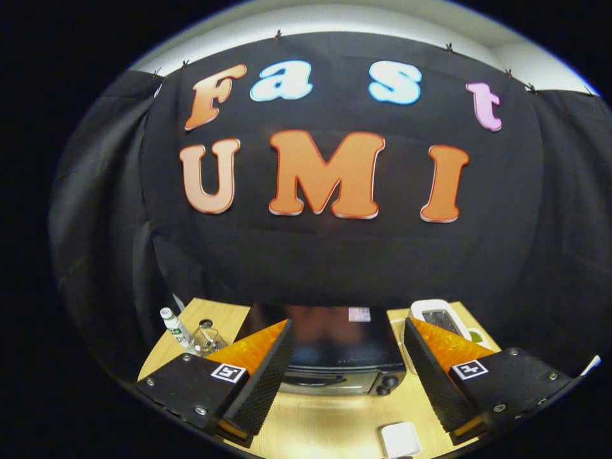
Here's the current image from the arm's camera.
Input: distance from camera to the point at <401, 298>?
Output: Roughly 69.4cm.
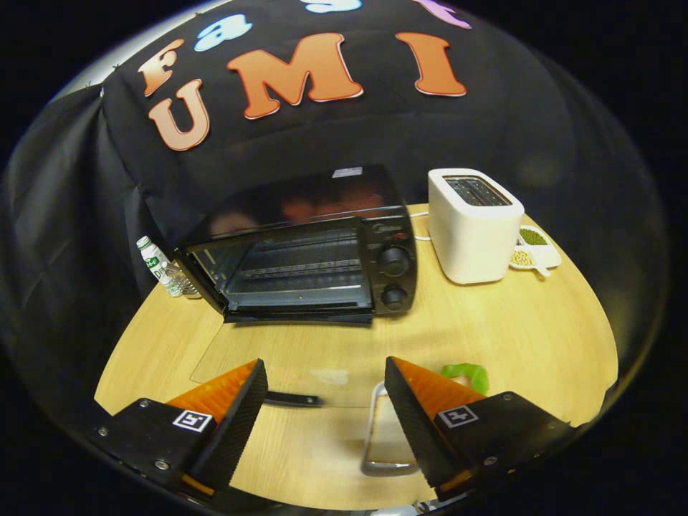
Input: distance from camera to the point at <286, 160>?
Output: Roughly 62.5cm.
